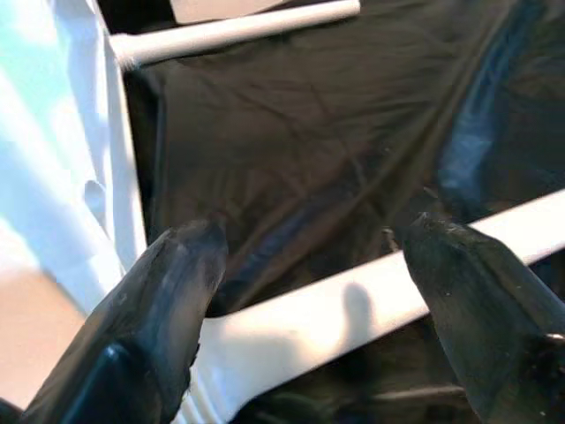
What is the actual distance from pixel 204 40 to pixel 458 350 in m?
0.465

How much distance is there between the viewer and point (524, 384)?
0.060m

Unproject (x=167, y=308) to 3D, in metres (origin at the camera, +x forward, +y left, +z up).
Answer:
(0.066, 0.022, -0.018)

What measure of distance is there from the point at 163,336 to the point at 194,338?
19 millimetres

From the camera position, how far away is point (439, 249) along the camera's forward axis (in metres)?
0.085

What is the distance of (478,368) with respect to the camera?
0.071 m

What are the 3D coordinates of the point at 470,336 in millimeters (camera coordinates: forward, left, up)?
(73, -38, -26)

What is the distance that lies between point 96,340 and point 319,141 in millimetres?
298

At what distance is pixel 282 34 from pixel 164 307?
1.639 ft

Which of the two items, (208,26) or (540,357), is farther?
(208,26)

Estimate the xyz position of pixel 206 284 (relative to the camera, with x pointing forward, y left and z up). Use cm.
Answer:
(8.8, 2.0, -1.8)

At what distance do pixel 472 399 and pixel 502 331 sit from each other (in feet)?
0.063

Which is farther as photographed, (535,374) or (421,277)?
(421,277)

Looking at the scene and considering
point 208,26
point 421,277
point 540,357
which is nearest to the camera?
point 540,357

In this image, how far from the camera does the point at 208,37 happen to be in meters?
0.447

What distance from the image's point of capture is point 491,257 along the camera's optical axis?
0.071 m

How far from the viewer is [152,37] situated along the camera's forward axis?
0.430 metres

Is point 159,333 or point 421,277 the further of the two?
point 421,277

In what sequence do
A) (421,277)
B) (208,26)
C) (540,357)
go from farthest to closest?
(208,26)
(421,277)
(540,357)

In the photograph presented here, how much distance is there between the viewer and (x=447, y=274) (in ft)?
0.266

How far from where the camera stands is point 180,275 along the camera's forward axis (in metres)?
0.072

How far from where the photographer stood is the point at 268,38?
0.486 metres

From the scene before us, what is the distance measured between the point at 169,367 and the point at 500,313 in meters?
0.062
